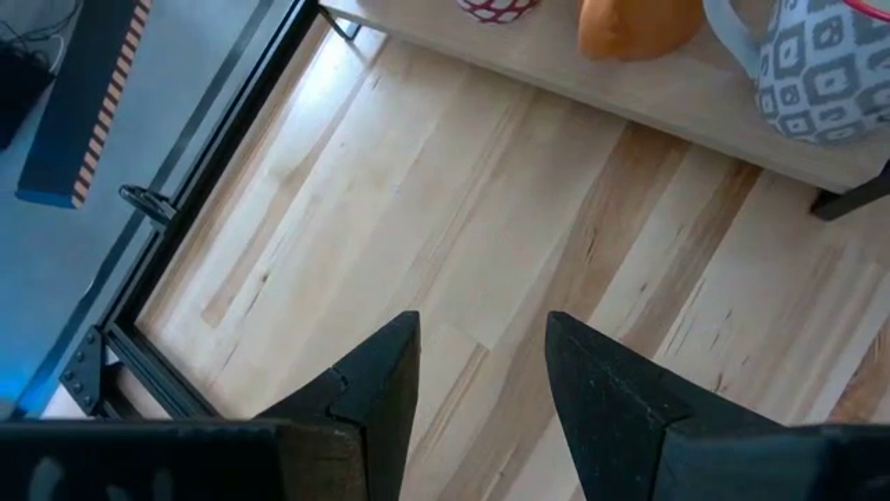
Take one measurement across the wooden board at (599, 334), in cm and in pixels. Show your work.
Physical span ≈ 51.3 cm
Edge pixels: (208, 206), (859, 419)
Apparent span = √((859 − 208)² + (419 − 206)²) = 685 px
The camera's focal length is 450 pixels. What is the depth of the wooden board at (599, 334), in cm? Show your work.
Depth = focal length × physical span / apparent span = 450 × 51.3 / 685 = 33.7 cm
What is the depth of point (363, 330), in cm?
35.2
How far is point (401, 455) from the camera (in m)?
0.082
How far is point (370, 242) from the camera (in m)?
0.366
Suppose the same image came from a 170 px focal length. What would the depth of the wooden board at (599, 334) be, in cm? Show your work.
Depth = focal length × physical span / apparent span = 170 × 51.3 / 685 = 12.7 cm
